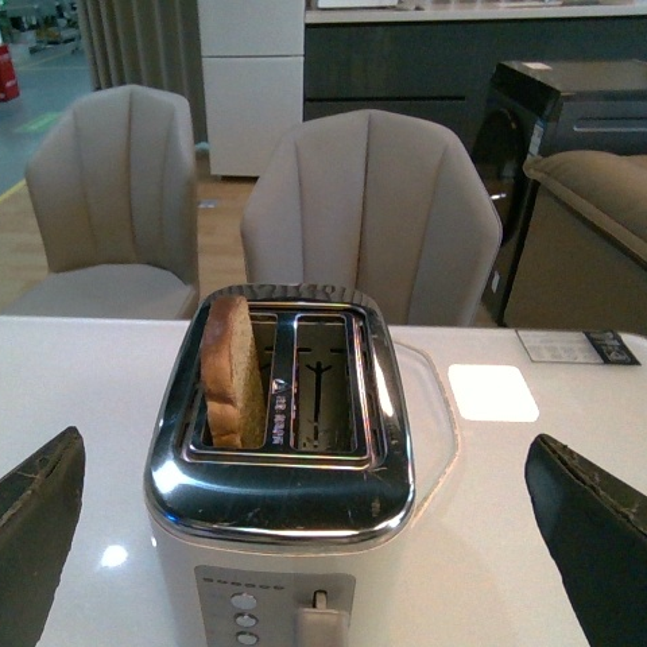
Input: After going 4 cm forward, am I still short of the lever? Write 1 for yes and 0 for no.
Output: 1
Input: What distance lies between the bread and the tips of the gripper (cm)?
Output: about 23.1 cm
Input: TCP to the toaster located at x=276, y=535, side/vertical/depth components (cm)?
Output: 0.0 cm left; 15.3 cm down; 10.4 cm forward
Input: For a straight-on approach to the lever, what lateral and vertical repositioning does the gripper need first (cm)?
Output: 2.5 cm right; 21.5 cm down
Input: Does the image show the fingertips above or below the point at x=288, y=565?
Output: above
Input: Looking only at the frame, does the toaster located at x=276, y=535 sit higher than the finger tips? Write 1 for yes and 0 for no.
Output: 0
